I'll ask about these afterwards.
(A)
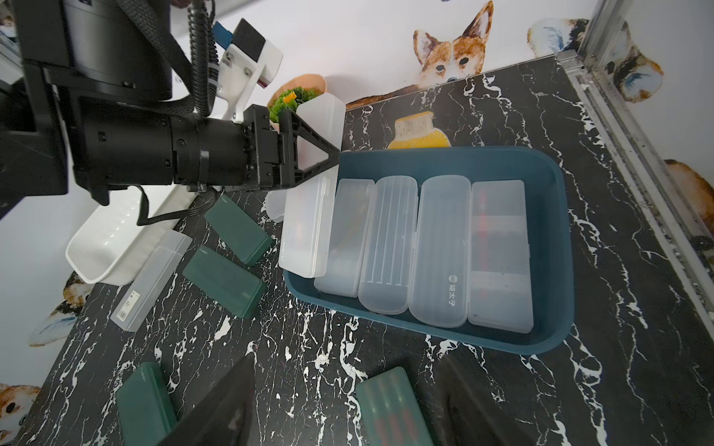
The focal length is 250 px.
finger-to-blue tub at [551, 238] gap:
32.0 centimetres.
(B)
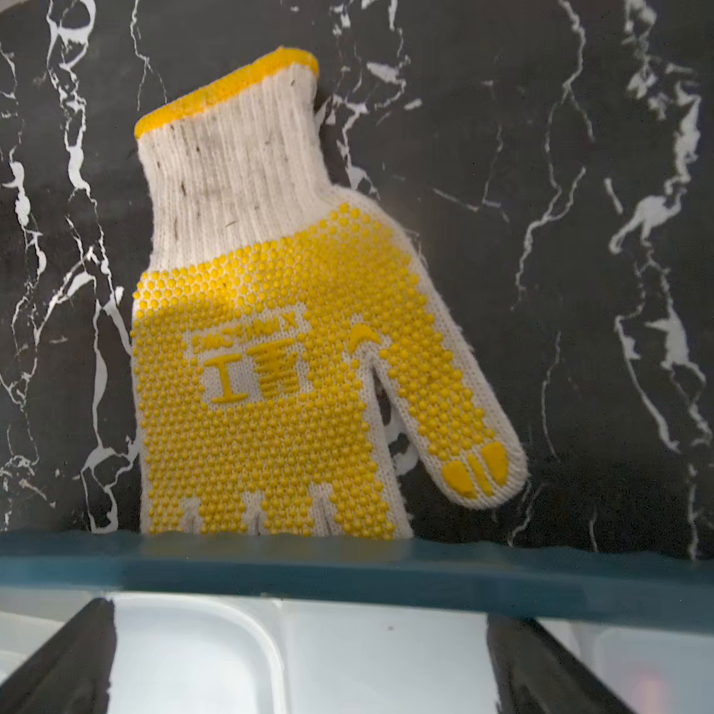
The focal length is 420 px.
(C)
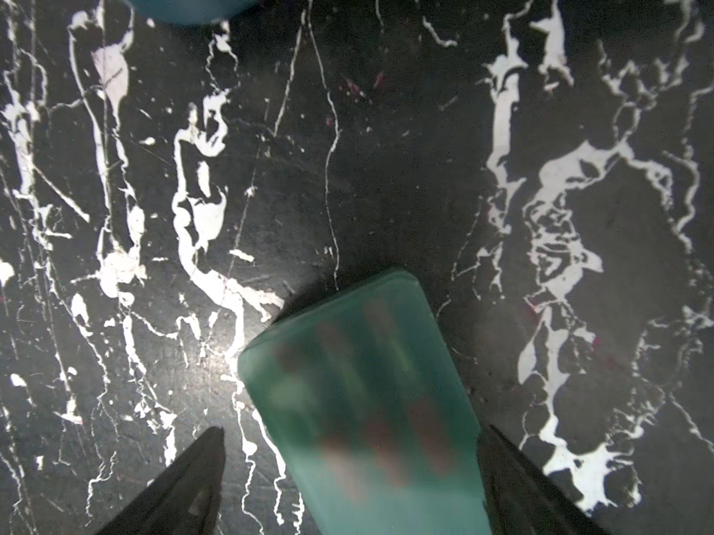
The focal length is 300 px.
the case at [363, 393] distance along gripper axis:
1.0 centimetres.
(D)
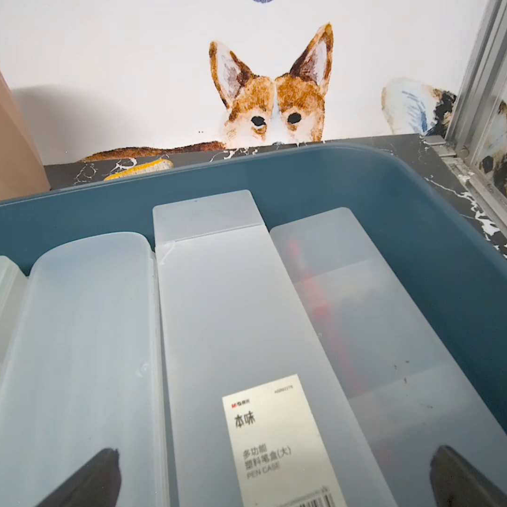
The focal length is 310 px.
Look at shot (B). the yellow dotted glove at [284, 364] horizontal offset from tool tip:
0.8 centimetres left.
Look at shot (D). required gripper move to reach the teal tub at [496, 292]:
10.2 centimetres right, 1.9 centimetres up and 6.9 centimetres forward.
